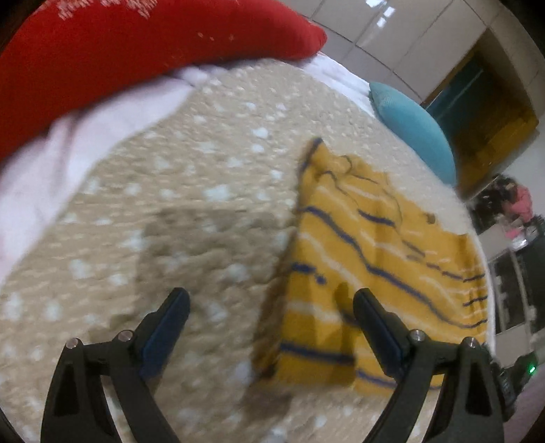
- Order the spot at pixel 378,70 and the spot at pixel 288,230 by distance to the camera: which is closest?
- Should be the spot at pixel 288,230.
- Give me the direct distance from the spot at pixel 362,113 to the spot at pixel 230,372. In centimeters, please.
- Best guess: 50.1 cm.
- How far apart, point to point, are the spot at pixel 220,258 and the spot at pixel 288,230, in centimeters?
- They're about 6.0 cm apart.
